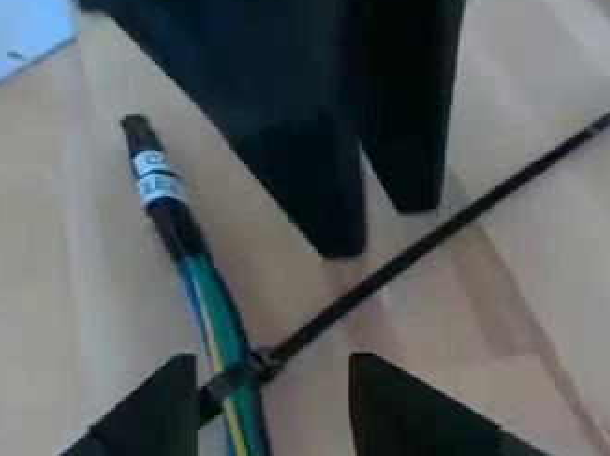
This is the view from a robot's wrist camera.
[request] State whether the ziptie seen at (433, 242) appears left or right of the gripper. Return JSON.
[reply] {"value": "right"}
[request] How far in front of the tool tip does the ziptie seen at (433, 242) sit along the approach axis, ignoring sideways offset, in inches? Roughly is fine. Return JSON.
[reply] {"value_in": 3}
